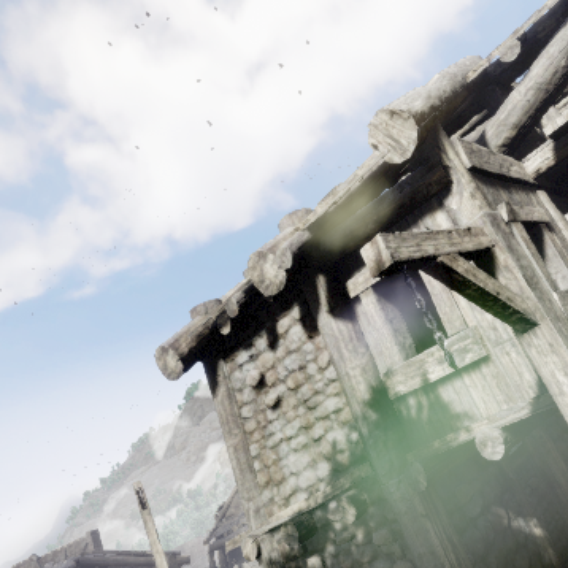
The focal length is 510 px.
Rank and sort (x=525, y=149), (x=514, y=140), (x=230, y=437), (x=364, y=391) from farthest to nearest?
(x=525, y=149), (x=230, y=437), (x=514, y=140), (x=364, y=391)

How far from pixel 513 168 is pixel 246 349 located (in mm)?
4605

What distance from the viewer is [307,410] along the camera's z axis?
6834 mm

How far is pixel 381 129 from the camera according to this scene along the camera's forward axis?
5.01 m

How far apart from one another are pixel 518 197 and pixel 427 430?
10.4 ft

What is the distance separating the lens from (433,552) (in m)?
5.28

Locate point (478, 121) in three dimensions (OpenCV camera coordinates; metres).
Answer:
(4.63, -3.88, 11.38)

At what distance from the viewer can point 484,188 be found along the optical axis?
5496 millimetres

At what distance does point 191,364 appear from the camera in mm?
7835

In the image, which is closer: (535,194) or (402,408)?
(402,408)

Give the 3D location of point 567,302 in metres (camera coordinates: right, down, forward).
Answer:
(3.08, 0.21, 5.12)

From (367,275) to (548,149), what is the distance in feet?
10.8

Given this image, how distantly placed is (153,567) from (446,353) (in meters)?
36.7

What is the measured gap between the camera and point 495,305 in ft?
10.9

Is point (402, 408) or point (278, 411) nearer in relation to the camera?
point (402, 408)

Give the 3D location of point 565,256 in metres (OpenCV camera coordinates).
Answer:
(3.60, -0.35, 6.01)

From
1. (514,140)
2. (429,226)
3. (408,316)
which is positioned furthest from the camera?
(408,316)

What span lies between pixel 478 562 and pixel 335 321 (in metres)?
3.13

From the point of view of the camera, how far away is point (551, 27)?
329 inches

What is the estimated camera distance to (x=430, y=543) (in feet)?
17.4

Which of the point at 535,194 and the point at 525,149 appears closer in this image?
the point at 535,194

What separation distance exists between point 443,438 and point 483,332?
48.4 inches

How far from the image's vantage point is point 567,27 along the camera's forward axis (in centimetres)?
626
